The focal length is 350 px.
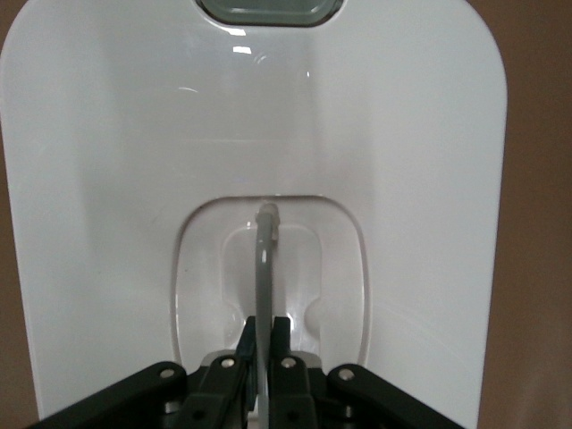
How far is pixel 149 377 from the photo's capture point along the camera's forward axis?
0.356 ft

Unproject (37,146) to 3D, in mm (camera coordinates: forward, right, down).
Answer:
(144, -105, -30)

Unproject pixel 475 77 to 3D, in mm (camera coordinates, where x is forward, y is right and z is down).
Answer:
(162, 88, -66)

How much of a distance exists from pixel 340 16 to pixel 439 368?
0.582ft

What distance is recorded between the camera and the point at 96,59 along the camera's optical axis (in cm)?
13.8

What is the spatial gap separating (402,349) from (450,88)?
131 mm

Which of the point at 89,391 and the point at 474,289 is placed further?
the point at 474,289

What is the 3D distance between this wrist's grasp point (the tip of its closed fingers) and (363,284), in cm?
5.6

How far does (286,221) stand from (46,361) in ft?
0.414

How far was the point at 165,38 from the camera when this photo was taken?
0.465 feet

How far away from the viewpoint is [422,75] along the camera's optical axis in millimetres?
157

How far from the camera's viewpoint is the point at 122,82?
143mm

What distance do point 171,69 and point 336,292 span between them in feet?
0.410

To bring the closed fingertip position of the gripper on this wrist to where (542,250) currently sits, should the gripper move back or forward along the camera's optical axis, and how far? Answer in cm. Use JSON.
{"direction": "forward", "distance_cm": 24.8}

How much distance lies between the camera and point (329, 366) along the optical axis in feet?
0.552

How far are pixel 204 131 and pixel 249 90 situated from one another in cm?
2.7

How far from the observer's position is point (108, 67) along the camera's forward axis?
14.0 cm

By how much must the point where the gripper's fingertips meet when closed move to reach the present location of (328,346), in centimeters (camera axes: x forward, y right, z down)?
(0.3, 3.0, 0.0)

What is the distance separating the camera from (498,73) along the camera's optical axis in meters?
0.165

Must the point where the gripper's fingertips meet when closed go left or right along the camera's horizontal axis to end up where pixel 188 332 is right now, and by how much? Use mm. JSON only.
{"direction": "left", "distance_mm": 37}

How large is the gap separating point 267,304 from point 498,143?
0.465ft

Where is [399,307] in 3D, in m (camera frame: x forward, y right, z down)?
(0.176, 0.056, 0.046)

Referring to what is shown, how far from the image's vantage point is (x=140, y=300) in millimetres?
160
